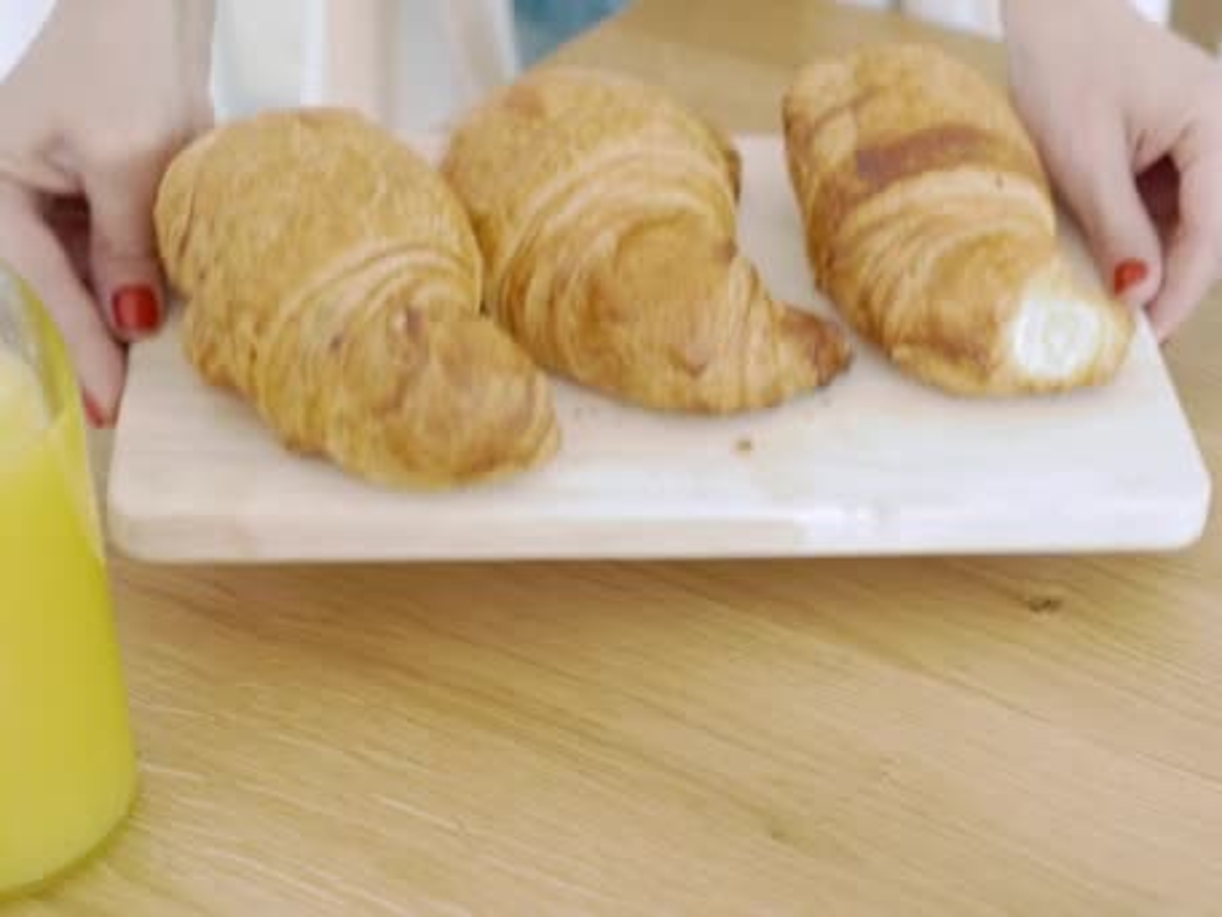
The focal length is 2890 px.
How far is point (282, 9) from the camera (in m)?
1.111
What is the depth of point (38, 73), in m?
0.886
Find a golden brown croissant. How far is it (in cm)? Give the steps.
Position in the image: (631, 248)
Endpoints: (486, 103), (775, 403)
Span in the image = sqrt((775 - 486)**2 + (403 - 103)**2) = 417 px
Real span ~ 12.1 cm
Depth = focal length * real span / span in the image = 2890 * 12.1 / 417 = 83.9 cm
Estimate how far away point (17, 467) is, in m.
0.674
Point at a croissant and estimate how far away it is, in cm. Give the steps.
Position in the image: (347, 304)
Endpoints: (196, 143), (507, 470)
Span in the image = sqrt((507 - 196)**2 + (470 - 143)**2) = 451 px
Real span ~ 12.4 cm
Depth = focal length * real span / span in the image = 2890 * 12.4 / 451 = 79.5 cm
